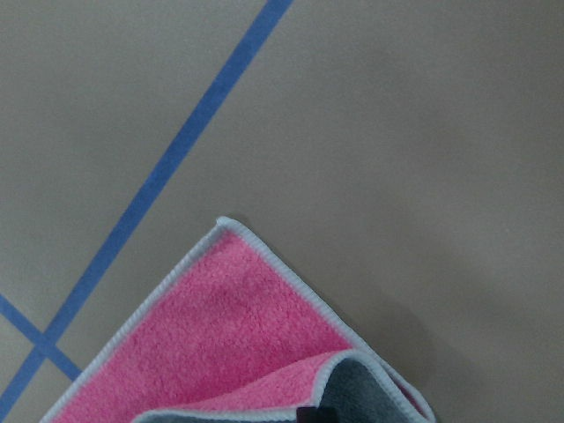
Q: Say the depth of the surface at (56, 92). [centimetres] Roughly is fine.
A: 22cm.
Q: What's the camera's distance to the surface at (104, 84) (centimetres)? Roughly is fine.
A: 22cm.
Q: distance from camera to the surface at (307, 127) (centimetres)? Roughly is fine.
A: 20cm.
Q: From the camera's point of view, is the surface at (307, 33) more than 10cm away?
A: Yes.
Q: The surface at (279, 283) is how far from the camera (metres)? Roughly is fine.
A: 0.21m.
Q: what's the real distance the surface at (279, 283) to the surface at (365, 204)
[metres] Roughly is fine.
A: 0.06m.
